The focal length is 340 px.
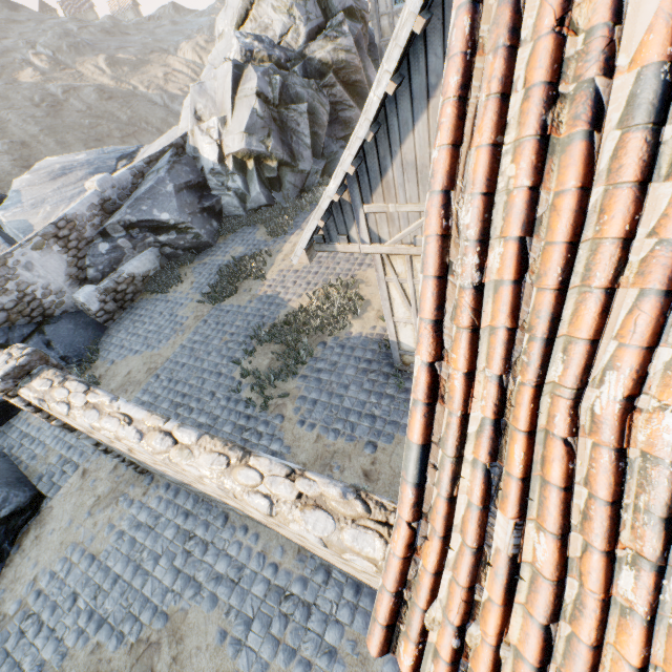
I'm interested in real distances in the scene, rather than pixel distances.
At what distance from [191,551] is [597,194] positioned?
22.4 ft

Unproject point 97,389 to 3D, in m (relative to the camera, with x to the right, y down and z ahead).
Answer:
(-3.05, 0.68, 4.30)

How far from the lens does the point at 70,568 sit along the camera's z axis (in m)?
5.88

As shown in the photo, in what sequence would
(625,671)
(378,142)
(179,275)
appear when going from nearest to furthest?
(625,671) < (378,142) < (179,275)

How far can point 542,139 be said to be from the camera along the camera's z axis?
1.49m

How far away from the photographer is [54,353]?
9.49 meters

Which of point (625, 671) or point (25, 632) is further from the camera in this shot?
point (25, 632)

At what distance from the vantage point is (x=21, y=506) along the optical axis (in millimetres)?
6656

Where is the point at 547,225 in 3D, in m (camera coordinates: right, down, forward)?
(0.96, -0.51, 1.53)

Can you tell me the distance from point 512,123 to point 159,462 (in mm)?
4528

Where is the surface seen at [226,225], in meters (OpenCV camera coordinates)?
(-4.42, -4.46, 13.54)

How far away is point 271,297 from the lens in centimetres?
973

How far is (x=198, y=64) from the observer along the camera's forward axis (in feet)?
166

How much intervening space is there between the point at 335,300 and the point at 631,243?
7299mm

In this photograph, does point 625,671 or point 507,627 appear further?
point 507,627

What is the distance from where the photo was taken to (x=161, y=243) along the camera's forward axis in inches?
476

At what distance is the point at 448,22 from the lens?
2.66 metres

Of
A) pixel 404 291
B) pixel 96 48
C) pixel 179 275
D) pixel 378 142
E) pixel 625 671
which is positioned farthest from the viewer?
pixel 96 48

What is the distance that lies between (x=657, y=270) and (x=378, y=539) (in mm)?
2165

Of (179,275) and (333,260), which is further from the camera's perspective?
(179,275)

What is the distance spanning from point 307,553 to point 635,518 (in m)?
4.78

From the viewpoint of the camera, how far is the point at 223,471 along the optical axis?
9.96 feet

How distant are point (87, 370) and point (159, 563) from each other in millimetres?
6483
